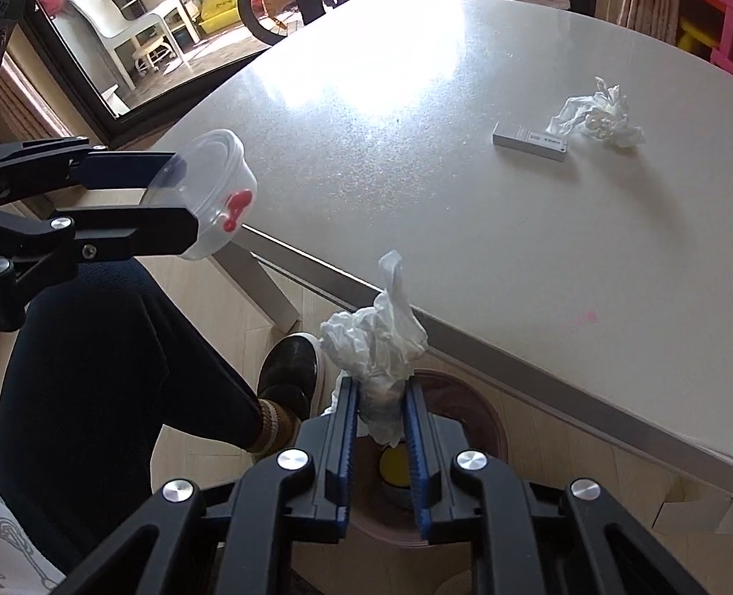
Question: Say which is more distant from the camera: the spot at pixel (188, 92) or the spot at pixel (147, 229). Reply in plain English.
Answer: Of the spot at pixel (188, 92) and the spot at pixel (147, 229), the more distant from the viewpoint is the spot at pixel (188, 92).

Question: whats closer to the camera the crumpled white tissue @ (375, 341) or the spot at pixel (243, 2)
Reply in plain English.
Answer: Of the crumpled white tissue @ (375, 341) and the spot at pixel (243, 2), nearest the camera position is the crumpled white tissue @ (375, 341).

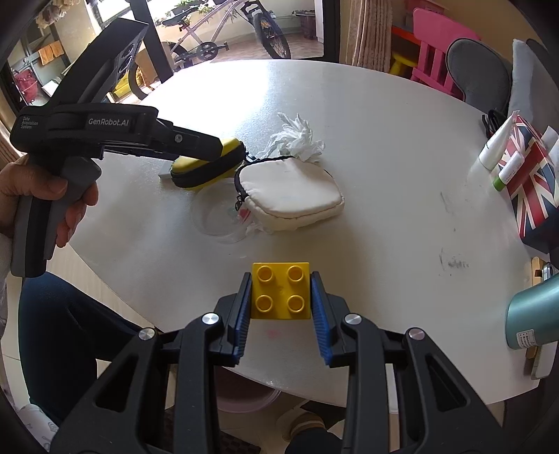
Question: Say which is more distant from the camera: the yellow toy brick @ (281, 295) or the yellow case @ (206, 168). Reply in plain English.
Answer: Of the yellow toy brick @ (281, 295) and the yellow case @ (206, 168), the more distant from the viewpoint is the yellow case.

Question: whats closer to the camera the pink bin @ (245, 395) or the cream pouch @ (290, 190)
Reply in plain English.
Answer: Of the pink bin @ (245, 395) and the cream pouch @ (290, 190), nearest the camera position is the cream pouch.

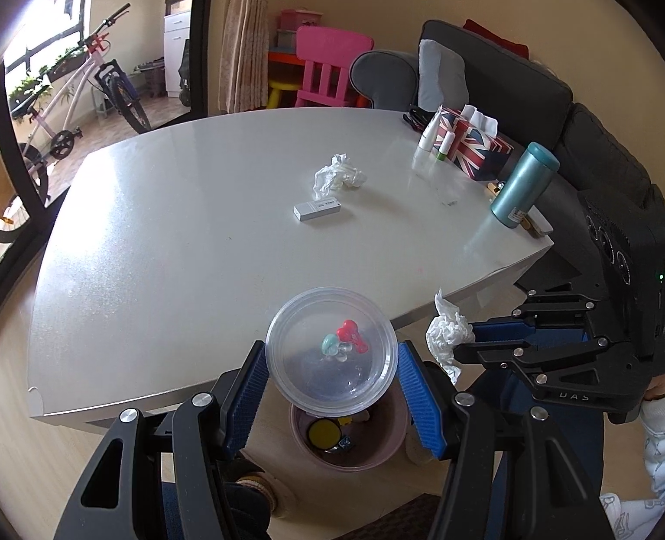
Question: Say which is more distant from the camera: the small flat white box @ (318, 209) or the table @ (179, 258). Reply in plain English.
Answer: Of the small flat white box @ (318, 209) and the table @ (179, 258), the more distant from the viewpoint is the small flat white box.

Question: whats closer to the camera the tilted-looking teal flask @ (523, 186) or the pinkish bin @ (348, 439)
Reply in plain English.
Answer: Of the tilted-looking teal flask @ (523, 186) and the pinkish bin @ (348, 439), nearest the camera position is the tilted-looking teal flask.

